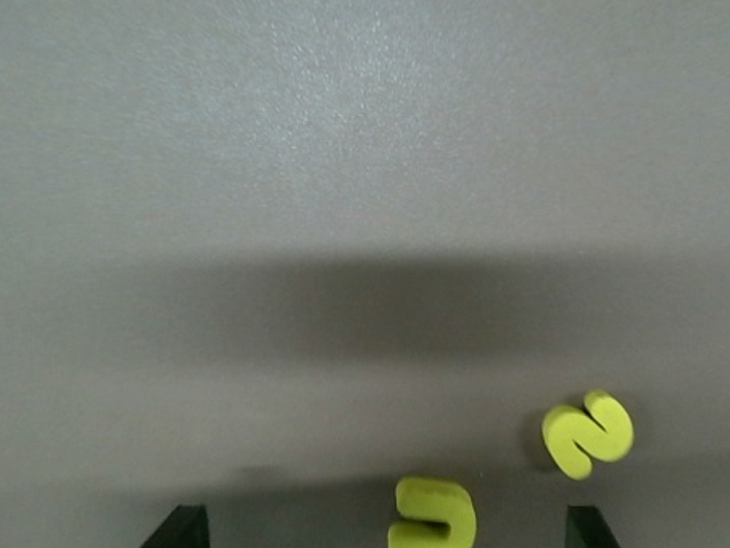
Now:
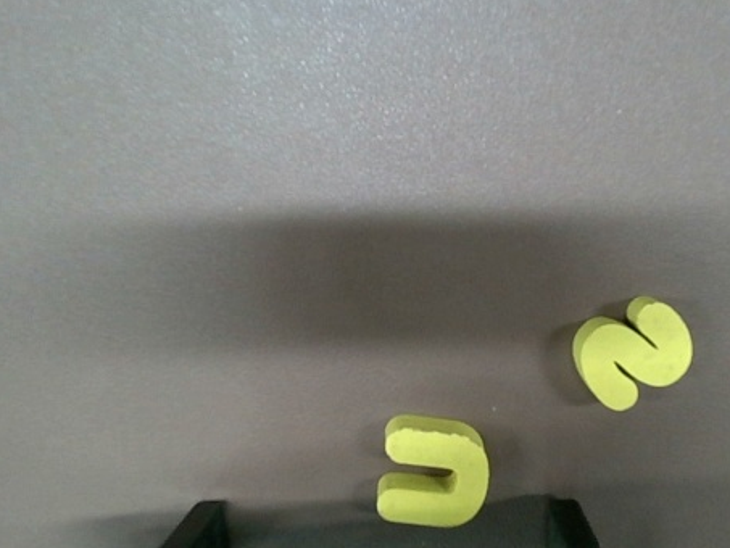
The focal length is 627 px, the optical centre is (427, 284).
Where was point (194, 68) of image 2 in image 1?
[263, 214]
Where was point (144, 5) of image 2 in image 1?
[229, 168]
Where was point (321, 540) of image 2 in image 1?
out of view
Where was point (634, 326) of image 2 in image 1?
[588, 413]
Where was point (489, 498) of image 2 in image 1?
[476, 545]
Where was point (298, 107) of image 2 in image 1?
[340, 244]
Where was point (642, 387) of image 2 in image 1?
[594, 461]
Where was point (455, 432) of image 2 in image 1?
[450, 493]
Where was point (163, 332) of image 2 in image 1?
[226, 411]
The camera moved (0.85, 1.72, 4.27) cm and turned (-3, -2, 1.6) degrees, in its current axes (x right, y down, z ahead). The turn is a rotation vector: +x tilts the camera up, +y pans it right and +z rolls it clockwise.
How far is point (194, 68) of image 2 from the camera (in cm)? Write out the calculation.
Same point in image 1: (263, 214)
Lens distortion: small
Corrected for the turn = (263, 214) rotated by (3, 2, -1.6) degrees = (283, 186)
Disparity in y = 186 - 68 = 118 px
Pixels from centre = 186 - 284 = -98 px
Depth = (focal length * move down - pixels from centre * move ahead) / disparity = (627 * 1.72 - (-98) * 4.27) / 118 = (1078.44 - (-418.46)) / 118 = 1496.9 / 118 = 12.7 cm
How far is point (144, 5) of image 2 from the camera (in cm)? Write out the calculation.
Same point in image 1: (229, 168)
Lens distortion: small
Corrected for the turn = (229, 168) rotated by (3, 2, -1.6) degrees = (247, 140)
Disparity in y = 140 - 5 = 135 px
Pixels from centre = 140 - 284 = -144 px
Depth = (focal length * move down - pixels from centre * move ahead) / disparity = (627 * 1.72 - (-144) * 4.27) / 135 = (1078.44 - (-614.88)) / 135 = 1693.32 / 135 = 12.5 cm
